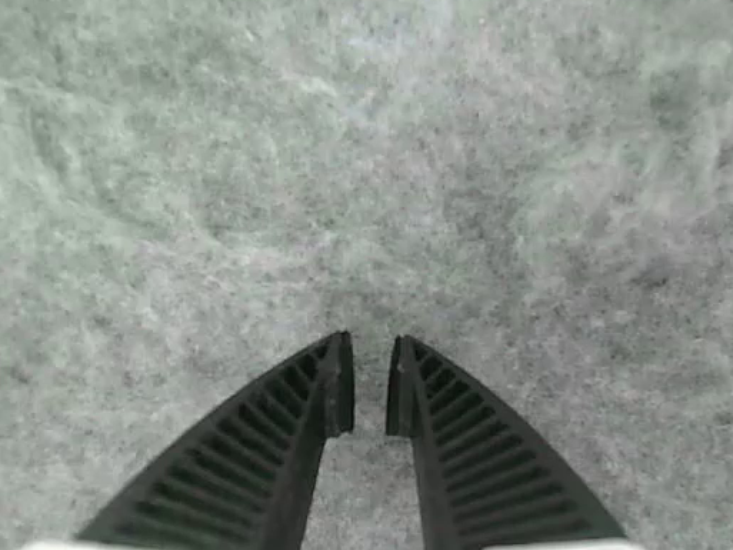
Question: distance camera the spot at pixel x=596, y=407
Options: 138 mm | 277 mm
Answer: 138 mm

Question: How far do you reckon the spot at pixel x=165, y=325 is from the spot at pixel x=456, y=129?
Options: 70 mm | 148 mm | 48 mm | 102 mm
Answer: 70 mm

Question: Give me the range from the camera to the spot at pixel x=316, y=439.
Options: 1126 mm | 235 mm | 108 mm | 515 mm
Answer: 108 mm

